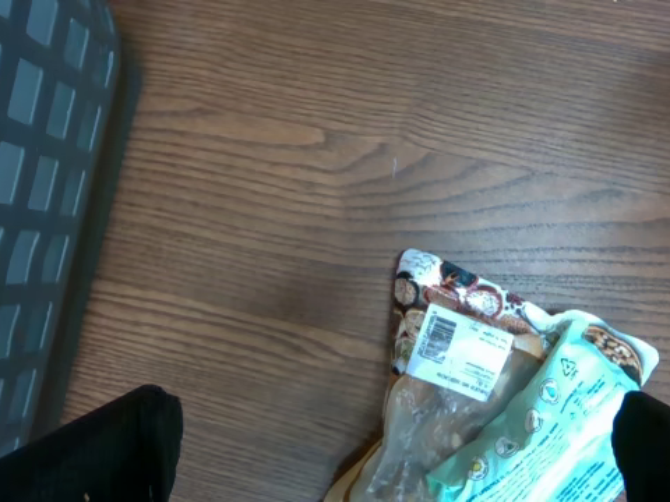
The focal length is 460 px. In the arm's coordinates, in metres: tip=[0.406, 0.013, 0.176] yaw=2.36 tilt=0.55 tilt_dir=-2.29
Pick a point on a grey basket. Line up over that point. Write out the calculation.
Grey basket: at (31, 49)
Spot straight below the gripper: (401, 340)
Offset right in the image ≈ -0.156 m
Offset up in the image ≈ 0.126 m
Image right, in the arm's axes = (cos(yaw), sin(yaw)) = (cos(2.36), sin(2.36)) = (-0.710, 0.704)
Image up, in the arm's axes = (-sin(yaw), cos(yaw)) = (-0.704, -0.710)
Move = offset right × image right + offset up × image up = -0.156 × (-0.710, 0.704) + 0.126 × (-0.704, -0.710) = (0.022, -0.199) m
New position = tip + move = (0.406, 0.013) + (0.022, -0.199) = (0.428, -0.186) m
Distance to move = √(0.022² + (-0.199)²) = 0.200 m
Lined up before moving (within 0.02 m)? 0.200 ≥ 0.02, so no
